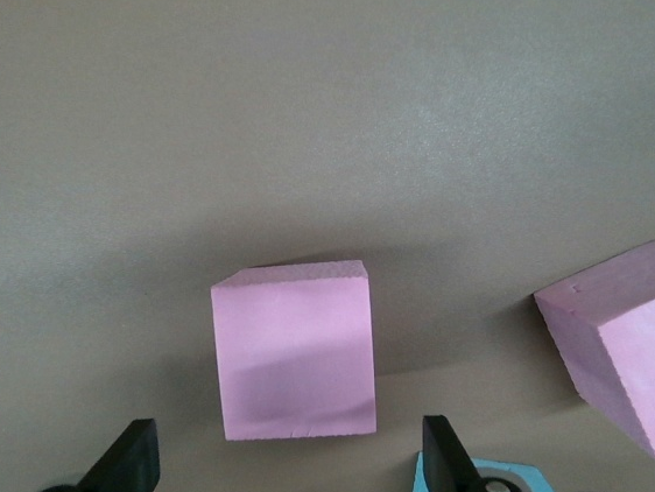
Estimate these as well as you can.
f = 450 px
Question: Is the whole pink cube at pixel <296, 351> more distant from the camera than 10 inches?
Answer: nope

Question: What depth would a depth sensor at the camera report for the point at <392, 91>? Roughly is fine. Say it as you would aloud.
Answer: eight inches

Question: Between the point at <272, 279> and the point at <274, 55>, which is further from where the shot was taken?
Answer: the point at <274, 55>

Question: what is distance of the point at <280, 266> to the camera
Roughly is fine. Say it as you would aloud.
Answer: nine inches

